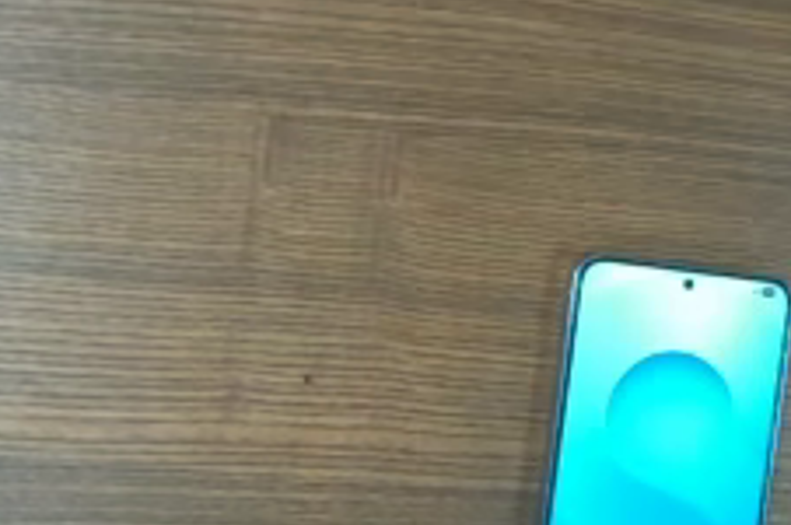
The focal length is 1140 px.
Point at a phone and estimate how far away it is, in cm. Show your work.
Location: (680, 330)
Edges: (546, 491), (761, 519)
Apparent span = √((761 - 546)² + (519 - 491)²) = 217 px
True span ≈ 6.9 cm
Depth = focal length · true span / apparent span = 1140 · 6.9 / 217 = 36.2 cm
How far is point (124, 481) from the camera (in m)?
0.32
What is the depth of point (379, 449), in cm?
33.4
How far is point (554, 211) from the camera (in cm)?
34.3
